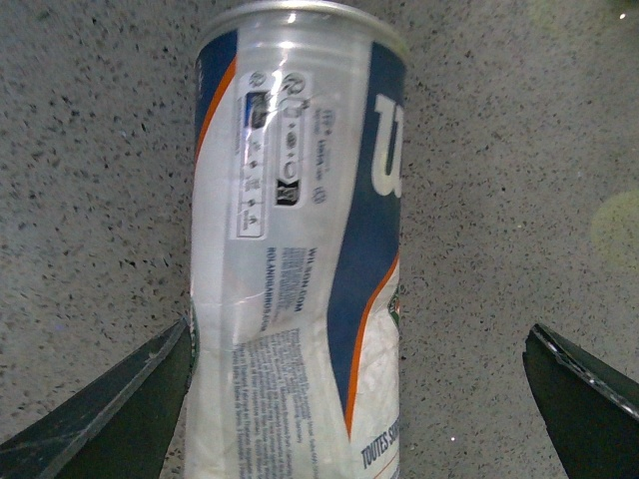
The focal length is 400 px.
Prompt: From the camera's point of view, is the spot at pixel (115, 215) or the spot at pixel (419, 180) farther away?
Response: spot at pixel (419, 180)

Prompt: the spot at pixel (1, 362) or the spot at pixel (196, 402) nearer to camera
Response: spot at pixel (196, 402)

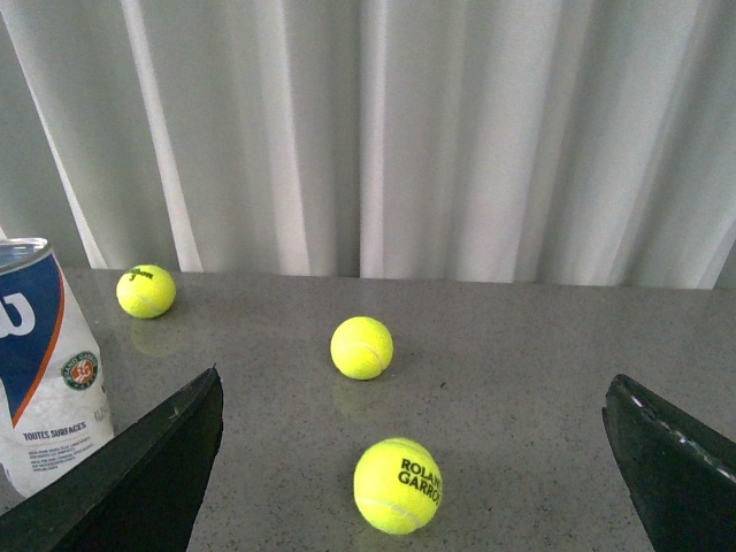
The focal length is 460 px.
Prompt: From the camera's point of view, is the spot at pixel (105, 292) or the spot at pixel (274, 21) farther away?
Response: spot at pixel (105, 292)

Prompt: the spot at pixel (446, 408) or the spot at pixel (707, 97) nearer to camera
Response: spot at pixel (446, 408)

